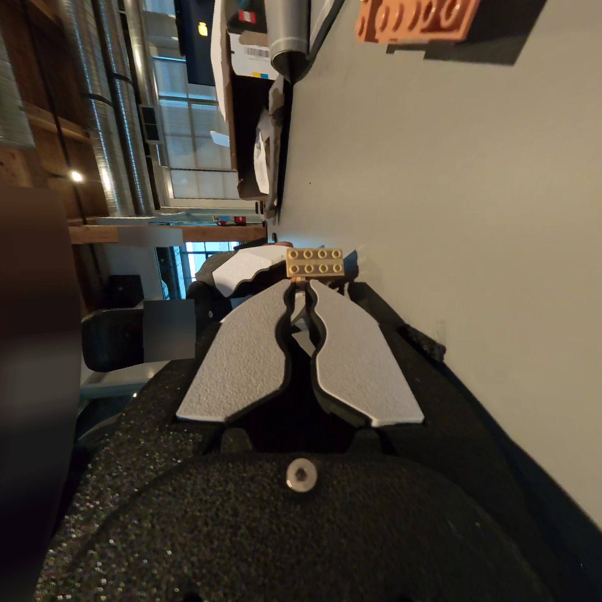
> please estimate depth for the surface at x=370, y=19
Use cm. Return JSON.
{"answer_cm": 9.3}
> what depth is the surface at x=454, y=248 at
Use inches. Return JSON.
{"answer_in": 3.0}
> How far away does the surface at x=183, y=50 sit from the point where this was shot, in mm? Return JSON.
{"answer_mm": 4786}
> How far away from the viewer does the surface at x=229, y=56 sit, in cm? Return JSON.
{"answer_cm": 33.3}
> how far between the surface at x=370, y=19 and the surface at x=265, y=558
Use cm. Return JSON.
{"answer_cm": 15.6}
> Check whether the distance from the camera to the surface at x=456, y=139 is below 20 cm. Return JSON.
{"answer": true}
